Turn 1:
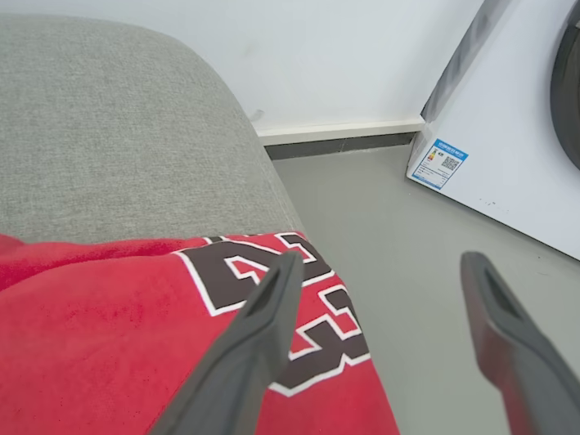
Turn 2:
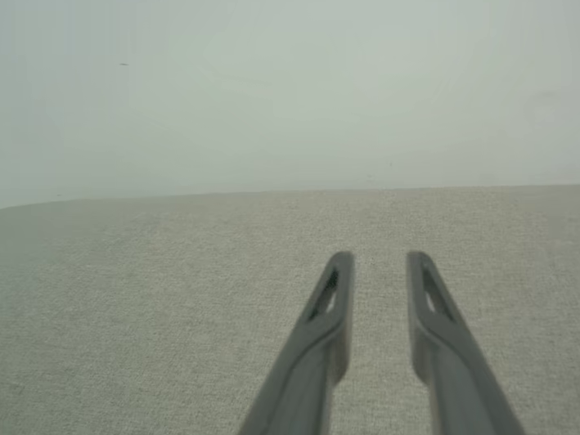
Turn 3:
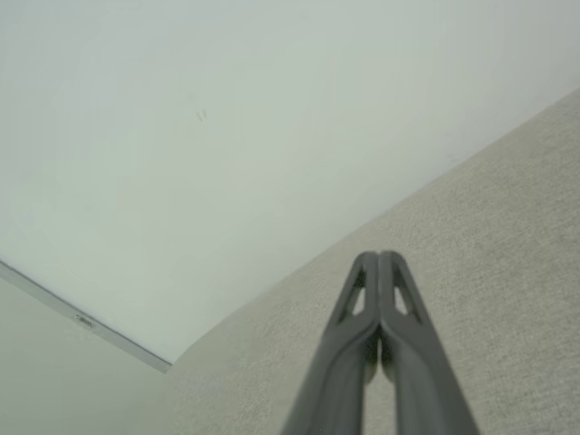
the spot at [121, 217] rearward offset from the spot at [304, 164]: 207 millimetres.
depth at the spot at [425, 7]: 512 millimetres.
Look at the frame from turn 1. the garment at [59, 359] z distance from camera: 149 millimetres.
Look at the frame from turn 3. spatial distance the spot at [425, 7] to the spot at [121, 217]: 703 millimetres.
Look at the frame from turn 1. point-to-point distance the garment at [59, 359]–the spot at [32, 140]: 153 millimetres.
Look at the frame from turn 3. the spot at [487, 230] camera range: 300 millimetres.
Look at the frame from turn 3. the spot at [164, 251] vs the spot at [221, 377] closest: The spot at [221, 377].
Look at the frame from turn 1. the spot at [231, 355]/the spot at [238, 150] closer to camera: The spot at [231, 355].
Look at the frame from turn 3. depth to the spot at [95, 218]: 931 millimetres.
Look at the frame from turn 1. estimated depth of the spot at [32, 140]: 255 millimetres.
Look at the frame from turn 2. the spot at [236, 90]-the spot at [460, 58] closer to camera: The spot at [460, 58].
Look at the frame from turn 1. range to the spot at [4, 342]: 150 millimetres.
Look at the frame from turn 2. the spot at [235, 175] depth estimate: 763 millimetres.
